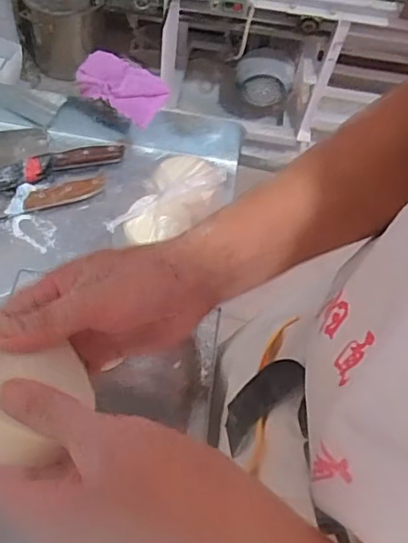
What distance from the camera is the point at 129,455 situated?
28.0cm

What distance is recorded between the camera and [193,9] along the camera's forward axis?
1.541m

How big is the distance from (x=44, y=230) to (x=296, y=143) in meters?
1.456

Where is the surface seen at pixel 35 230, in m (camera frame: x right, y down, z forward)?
(-0.246, -0.061, 0.755)

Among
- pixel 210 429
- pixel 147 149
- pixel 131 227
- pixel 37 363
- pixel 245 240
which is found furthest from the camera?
pixel 147 149

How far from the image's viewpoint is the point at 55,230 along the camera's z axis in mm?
757

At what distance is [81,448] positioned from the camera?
0.907ft

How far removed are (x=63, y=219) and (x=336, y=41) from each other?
3.844 ft

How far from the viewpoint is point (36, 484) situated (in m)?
0.284

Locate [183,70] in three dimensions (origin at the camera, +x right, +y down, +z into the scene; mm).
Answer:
(-87, -833, 2116)

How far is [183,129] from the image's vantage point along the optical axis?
34.97 inches

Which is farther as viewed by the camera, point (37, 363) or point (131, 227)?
point (131, 227)

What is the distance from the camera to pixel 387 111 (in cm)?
38.5

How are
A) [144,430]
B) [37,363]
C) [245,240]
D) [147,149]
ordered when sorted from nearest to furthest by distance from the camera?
[144,430] → [37,363] → [245,240] → [147,149]

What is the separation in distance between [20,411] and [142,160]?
24.51 inches

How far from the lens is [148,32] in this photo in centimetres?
225.9

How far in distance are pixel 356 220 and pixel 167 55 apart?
1.648 meters

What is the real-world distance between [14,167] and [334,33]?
1.168 metres

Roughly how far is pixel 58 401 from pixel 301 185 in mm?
218

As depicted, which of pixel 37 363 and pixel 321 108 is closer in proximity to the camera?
pixel 37 363

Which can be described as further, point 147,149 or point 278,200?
point 147,149

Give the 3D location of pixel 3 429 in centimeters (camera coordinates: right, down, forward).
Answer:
(-10.9, 8.3, 29.3)

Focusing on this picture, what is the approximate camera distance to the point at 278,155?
2.051 metres
